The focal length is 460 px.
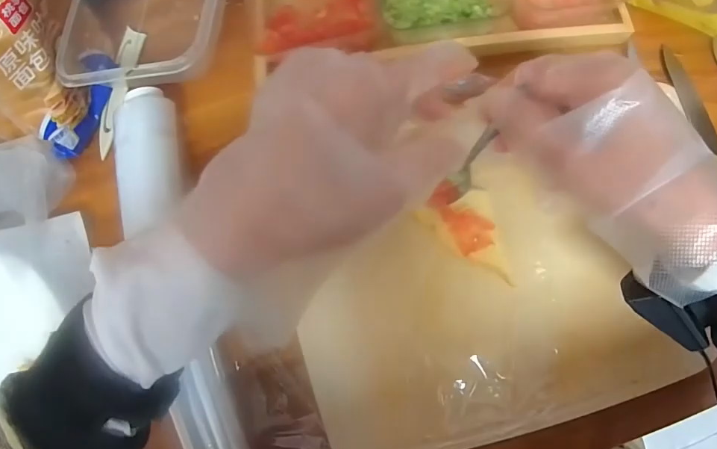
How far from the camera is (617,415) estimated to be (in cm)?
28.9

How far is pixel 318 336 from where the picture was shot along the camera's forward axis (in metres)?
0.31

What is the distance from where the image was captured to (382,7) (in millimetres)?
312

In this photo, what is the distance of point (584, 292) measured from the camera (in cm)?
29.6

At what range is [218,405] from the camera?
0.30 m

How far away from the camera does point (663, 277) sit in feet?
0.57

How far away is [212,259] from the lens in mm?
162
